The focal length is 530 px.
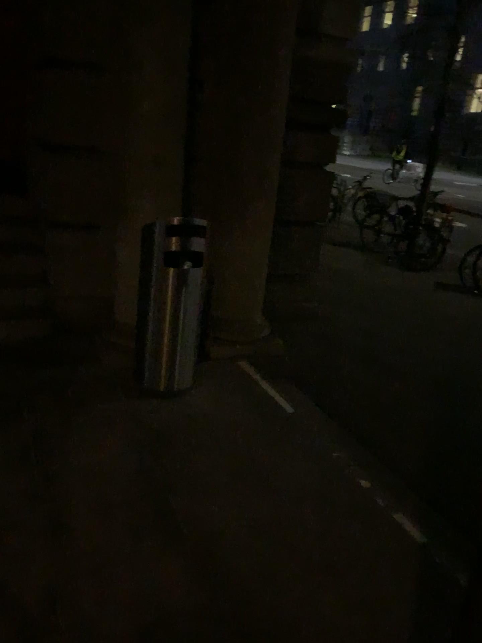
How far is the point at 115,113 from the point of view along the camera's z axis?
3357 mm

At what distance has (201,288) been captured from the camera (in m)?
3.39

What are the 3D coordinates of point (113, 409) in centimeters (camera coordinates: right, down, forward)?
(-69, 52, 289)

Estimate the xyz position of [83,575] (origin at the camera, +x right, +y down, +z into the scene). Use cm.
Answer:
(-54, 90, 183)

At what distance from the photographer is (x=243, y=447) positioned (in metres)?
2.70

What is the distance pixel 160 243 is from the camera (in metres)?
2.78

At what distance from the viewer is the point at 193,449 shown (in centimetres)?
262

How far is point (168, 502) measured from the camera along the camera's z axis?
2.23m

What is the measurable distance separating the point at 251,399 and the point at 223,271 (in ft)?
3.11

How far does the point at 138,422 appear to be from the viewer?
9.21 feet

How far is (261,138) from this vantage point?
332 cm

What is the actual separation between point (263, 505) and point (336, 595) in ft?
1.65

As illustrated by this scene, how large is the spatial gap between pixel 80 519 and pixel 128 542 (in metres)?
0.23

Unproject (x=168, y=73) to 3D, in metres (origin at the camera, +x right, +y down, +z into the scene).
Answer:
(-0.40, -1.34, 2.96)

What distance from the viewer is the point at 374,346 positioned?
15.4ft

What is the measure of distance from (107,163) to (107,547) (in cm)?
256

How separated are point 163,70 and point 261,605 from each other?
2643mm

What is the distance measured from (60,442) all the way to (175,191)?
5.26 ft
